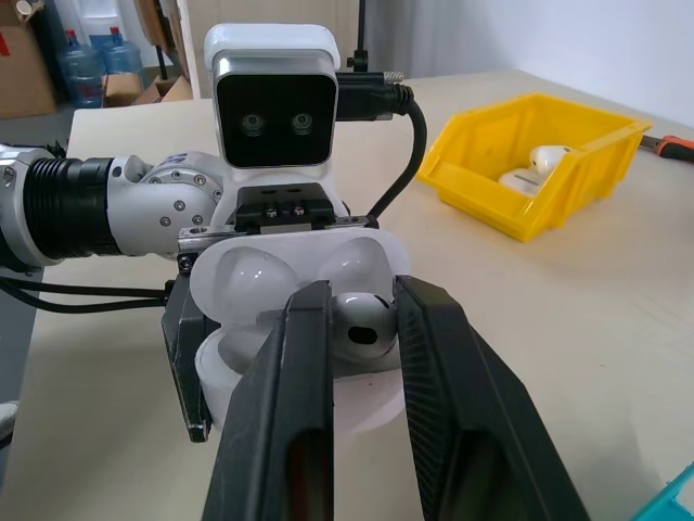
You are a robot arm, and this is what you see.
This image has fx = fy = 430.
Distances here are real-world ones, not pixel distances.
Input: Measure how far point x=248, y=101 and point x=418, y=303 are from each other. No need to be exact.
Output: Around 98 millimeters, point to point.
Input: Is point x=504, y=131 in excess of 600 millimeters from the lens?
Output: No.
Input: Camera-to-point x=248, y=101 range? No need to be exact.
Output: Point x=248, y=101 sits about 142 millimeters away.
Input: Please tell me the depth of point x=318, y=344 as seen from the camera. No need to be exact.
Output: 70 millimeters.
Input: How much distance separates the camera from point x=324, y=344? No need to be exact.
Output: I'd estimate 70 millimeters.
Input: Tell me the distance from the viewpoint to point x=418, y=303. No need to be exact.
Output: 79 millimeters from the camera.
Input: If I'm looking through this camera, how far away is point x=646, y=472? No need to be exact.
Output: Point x=646, y=472 sits about 197 millimeters away.
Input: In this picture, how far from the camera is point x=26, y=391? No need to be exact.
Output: It's about 231 millimeters away.
